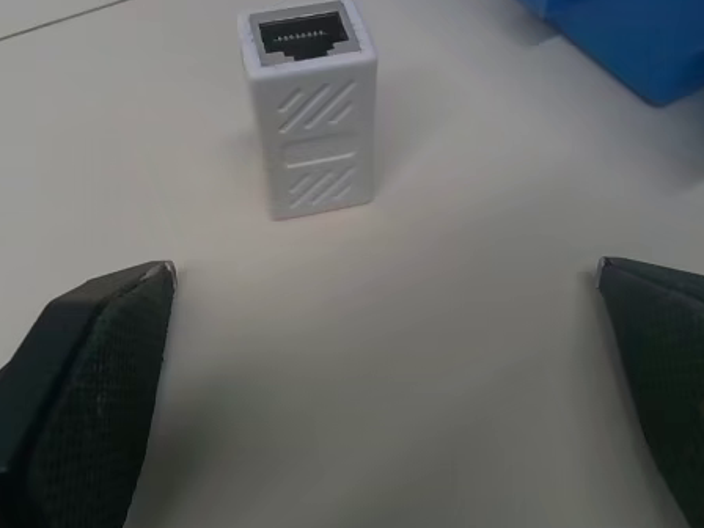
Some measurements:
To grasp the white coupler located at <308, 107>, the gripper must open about 19 millimetres.
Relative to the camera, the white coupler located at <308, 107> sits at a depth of 97 millimetres.
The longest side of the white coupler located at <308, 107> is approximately 36 millimetres.
